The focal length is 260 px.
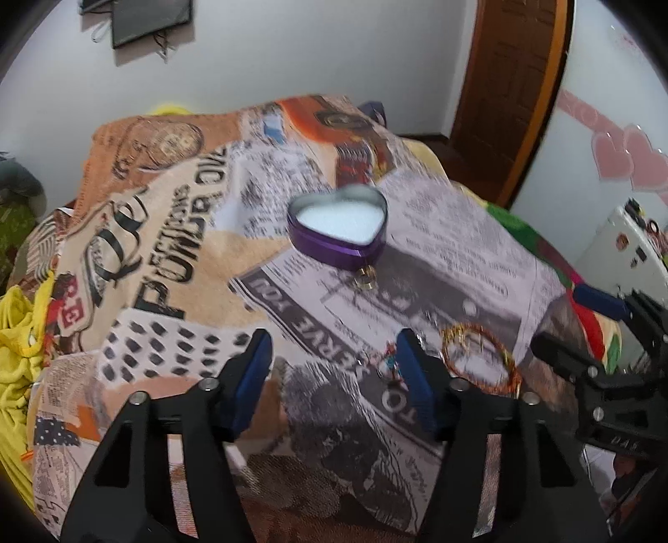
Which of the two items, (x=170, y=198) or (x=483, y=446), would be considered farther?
(x=170, y=198)

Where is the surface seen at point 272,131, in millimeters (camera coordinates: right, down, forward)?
(-159, -351, 574)

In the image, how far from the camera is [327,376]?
0.148m

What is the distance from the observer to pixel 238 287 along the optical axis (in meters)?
0.204

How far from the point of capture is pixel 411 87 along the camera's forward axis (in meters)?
1.435

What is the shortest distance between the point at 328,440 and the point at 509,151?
6.490ft

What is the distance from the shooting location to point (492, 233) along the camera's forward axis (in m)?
0.268

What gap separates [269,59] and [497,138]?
158.7 centimetres

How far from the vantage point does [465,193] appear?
1.104ft

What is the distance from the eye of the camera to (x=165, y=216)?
252 mm

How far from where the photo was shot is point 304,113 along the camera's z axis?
597 millimetres

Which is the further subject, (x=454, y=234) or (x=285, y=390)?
(x=454, y=234)

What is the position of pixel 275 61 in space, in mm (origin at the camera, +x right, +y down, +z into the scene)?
(-307, -1069, 975)

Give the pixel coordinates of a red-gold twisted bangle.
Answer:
[480, 359]

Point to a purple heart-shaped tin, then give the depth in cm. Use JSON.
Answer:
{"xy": [340, 228], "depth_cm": 23.6}

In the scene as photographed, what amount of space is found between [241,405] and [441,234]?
252 millimetres

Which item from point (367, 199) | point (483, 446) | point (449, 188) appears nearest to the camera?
point (483, 446)

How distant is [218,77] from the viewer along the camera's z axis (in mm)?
905

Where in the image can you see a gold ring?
(365,278)

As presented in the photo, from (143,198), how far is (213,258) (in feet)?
0.528

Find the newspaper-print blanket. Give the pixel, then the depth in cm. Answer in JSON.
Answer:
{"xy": [175, 267], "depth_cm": 17.7}
